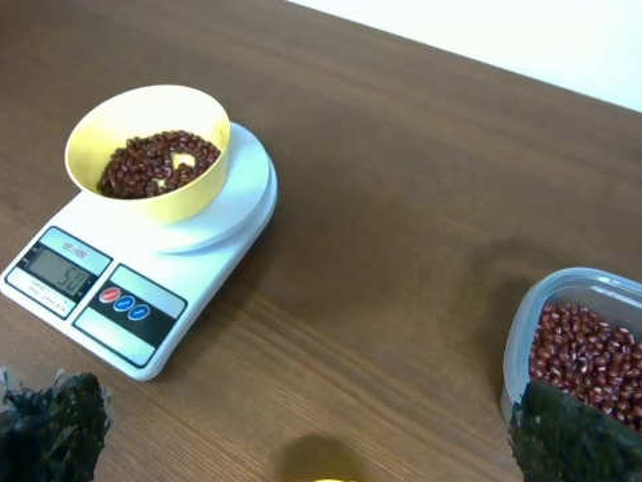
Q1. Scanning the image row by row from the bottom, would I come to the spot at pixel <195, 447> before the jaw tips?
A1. Yep.

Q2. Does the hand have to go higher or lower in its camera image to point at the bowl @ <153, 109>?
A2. Shift up.

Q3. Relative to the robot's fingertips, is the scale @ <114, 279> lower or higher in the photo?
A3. The scale @ <114, 279> is higher in the photo.

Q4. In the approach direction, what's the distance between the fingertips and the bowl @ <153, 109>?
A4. About 30 centimetres, forward only.

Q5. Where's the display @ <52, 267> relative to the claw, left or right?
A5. The display @ <52, 267>? left.

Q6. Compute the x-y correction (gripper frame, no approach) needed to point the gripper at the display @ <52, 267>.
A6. It's 20 centimetres to the left and 9 centimetres down in the gripper's frame.

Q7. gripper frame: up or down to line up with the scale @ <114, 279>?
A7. In the end effector's frame, the vertical direction toward the scale @ <114, 279> is down.

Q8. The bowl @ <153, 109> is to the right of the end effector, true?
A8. nope

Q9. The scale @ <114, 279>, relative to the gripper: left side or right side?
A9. Left, no doubt.

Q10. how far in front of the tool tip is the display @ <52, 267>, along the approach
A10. The display @ <52, 267>: 22 centimetres.

